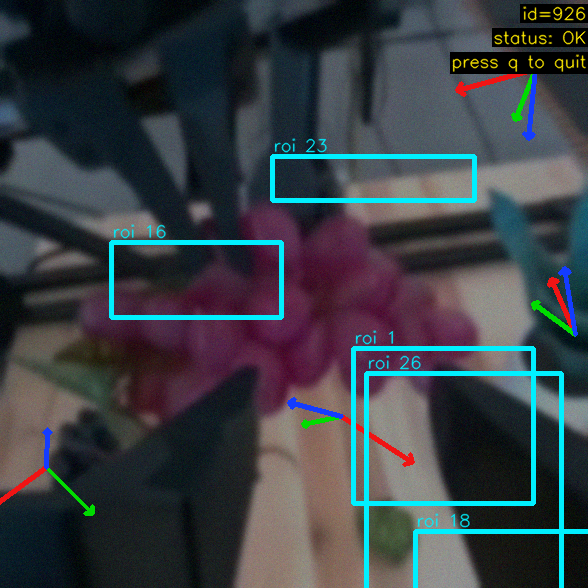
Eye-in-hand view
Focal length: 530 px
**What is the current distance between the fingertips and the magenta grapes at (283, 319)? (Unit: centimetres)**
6 centimetres.

